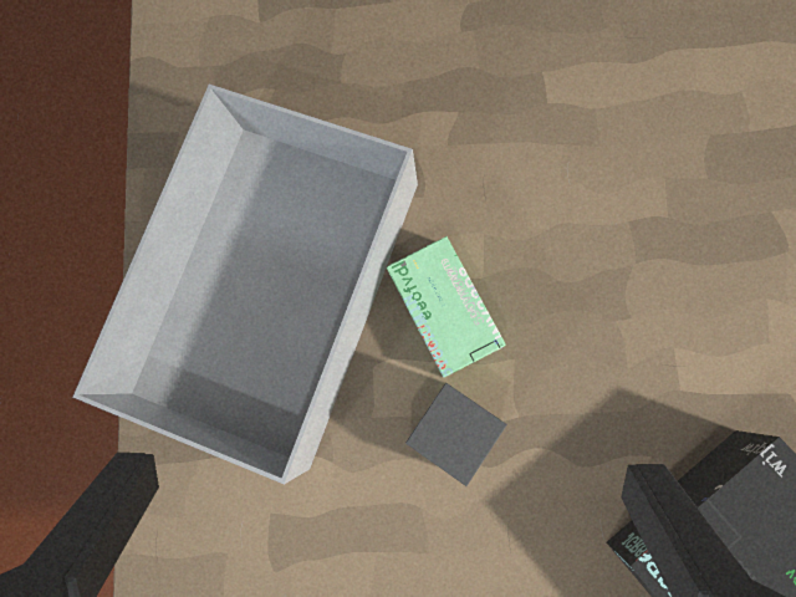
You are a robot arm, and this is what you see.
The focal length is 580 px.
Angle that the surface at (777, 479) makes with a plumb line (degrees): 90
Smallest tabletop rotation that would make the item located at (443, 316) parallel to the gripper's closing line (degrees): 62
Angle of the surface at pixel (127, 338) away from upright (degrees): 0
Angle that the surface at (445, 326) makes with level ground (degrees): 0
